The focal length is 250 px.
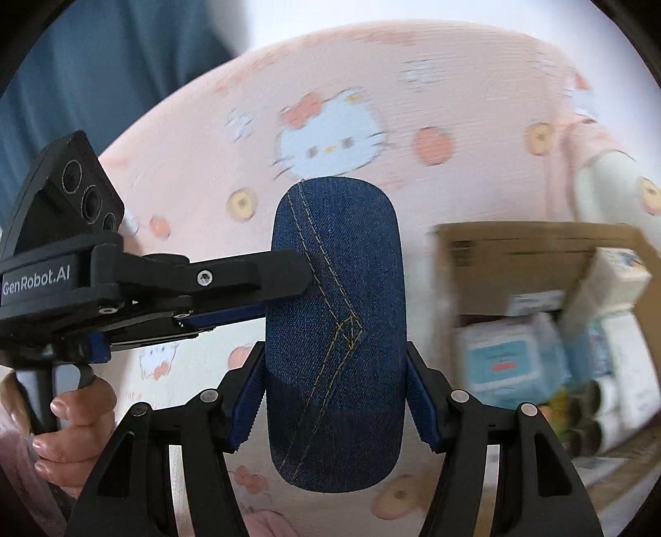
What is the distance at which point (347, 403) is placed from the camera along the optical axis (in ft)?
0.325

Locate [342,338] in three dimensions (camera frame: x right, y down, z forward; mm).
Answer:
(6, 26, 103)

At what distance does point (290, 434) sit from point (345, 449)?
26 millimetres

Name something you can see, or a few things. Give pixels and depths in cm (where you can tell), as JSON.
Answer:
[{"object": "pink Hello Kitty bedspread", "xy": [331, 136]}, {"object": "cardboard box", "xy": [517, 256]}, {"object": "denim case", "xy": [335, 331], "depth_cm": 10.4}]

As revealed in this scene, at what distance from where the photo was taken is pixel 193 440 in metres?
0.055

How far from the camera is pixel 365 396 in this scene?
100 millimetres

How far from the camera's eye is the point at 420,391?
0.282ft

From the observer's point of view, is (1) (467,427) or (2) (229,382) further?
(2) (229,382)

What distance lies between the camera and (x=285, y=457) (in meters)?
0.097

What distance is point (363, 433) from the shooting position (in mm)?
97

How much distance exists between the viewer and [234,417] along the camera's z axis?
69mm

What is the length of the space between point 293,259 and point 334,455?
9.0 centimetres

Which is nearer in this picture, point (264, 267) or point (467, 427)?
point (467, 427)

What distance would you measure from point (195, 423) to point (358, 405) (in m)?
0.067

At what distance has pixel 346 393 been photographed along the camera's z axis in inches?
3.92

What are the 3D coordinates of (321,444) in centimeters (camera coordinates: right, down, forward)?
(-0.3, 7.6, 9.6)

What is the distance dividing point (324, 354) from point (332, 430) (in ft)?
0.117
